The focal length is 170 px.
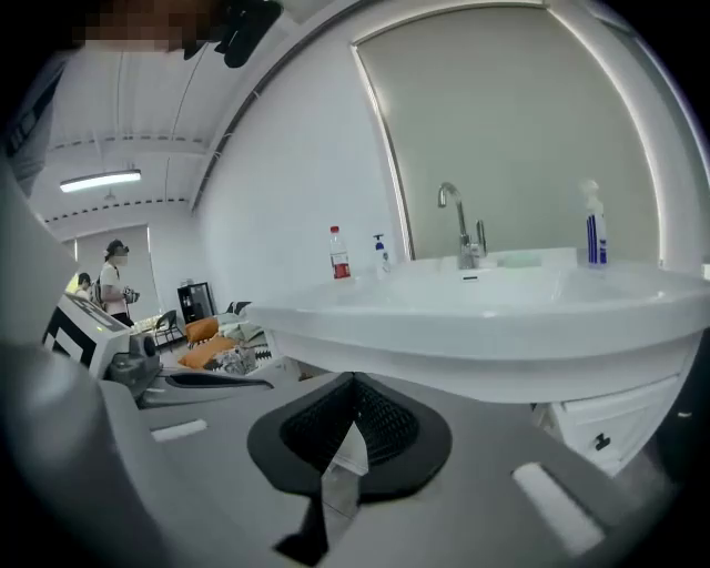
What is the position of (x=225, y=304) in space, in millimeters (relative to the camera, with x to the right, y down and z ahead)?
(-1839, 233, 2034)

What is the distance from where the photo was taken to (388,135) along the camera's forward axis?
0.682 meters

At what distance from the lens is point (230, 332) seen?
0.932 m

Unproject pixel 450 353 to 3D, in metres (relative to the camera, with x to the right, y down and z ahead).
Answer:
(0.094, 0.064, 0.145)

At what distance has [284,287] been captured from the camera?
1128mm

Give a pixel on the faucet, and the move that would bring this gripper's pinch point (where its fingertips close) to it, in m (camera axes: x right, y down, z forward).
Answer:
[467, 255], offset (0.351, -0.152, 0.346)

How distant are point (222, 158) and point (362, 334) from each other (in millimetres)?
2683

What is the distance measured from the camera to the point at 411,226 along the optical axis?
76.1 centimetres

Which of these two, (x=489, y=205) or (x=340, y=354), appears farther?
(x=489, y=205)

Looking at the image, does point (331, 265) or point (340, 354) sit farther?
point (331, 265)

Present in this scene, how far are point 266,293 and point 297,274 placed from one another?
468 mm

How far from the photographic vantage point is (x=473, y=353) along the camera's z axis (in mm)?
133

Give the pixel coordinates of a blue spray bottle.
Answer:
(595,235)

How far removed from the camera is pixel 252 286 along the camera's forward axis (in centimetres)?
141.5

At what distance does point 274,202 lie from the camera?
1021 mm

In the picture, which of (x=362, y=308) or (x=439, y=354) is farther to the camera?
(x=362, y=308)

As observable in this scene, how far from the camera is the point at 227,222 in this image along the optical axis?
4.968ft

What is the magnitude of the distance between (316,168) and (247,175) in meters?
0.890

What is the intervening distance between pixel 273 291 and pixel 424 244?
1.093 metres
